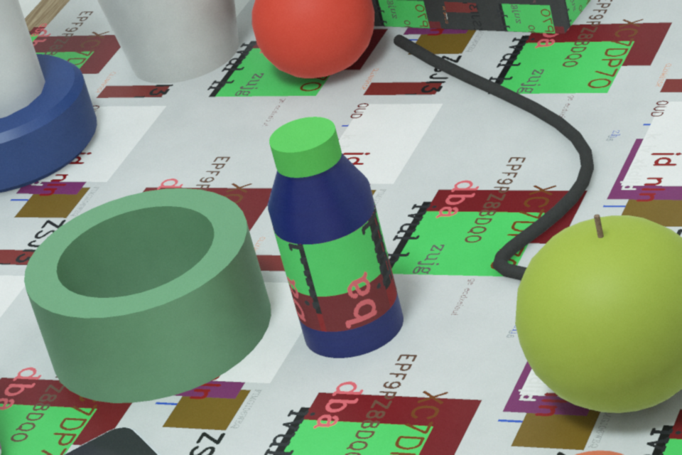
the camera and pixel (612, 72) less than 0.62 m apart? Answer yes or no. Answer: No.
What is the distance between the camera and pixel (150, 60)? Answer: 1.354 m.
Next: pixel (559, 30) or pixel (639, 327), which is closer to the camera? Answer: Pixel (639, 327).
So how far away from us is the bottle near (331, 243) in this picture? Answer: 1.056 m.
